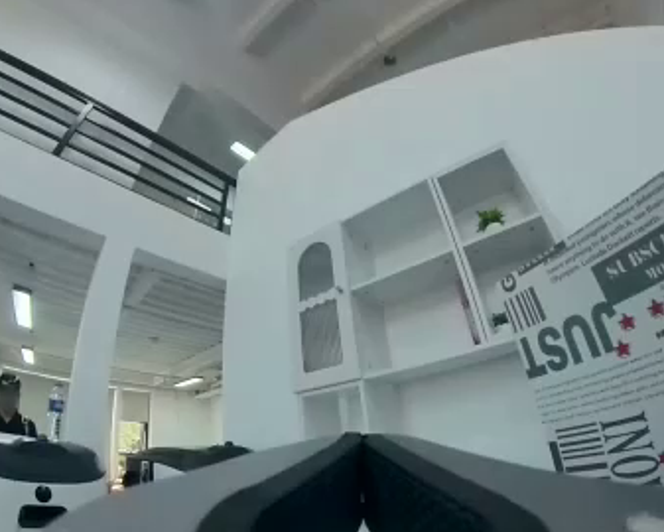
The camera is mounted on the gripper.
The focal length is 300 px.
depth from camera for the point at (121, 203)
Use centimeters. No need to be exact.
193cm

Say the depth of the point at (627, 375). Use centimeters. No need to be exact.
12cm

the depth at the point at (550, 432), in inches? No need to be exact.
6in

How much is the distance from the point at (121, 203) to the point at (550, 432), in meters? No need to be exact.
2.50m

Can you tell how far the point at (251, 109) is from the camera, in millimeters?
3756mm

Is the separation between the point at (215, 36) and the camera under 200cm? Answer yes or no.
No

